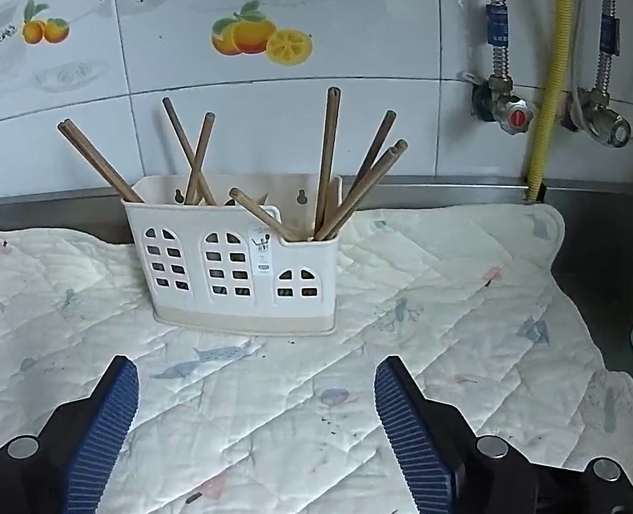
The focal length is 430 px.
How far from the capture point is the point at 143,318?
0.435 m

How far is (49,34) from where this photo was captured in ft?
1.188

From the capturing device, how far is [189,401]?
1.126 ft

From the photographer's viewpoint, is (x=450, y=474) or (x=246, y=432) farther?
(x=246, y=432)

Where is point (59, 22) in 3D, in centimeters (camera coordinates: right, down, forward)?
(-27.0, -25.9, 35.7)

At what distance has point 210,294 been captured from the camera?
39.9 cm

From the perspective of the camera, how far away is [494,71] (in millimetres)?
374

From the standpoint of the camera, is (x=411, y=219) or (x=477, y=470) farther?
(x=411, y=219)

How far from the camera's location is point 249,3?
14.40 inches

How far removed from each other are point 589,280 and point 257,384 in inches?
17.36

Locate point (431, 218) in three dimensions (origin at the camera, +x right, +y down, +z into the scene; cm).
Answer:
(12.4, -4.0, 44.9)

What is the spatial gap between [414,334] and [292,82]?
27.9 cm

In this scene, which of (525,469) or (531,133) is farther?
(531,133)

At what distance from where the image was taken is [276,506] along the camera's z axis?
0.862 ft

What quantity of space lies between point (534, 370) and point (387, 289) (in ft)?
0.608

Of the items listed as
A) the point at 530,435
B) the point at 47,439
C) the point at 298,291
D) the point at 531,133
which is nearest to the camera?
the point at 47,439

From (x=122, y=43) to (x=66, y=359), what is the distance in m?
0.336

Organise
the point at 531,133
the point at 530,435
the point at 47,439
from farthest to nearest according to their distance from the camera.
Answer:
the point at 531,133 → the point at 530,435 → the point at 47,439

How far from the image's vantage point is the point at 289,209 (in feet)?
1.334

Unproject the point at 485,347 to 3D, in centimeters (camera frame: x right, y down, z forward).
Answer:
(16.8, 8.7, 39.4)

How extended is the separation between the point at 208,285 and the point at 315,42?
0.854ft

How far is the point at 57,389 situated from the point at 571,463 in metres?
0.455

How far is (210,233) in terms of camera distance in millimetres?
360
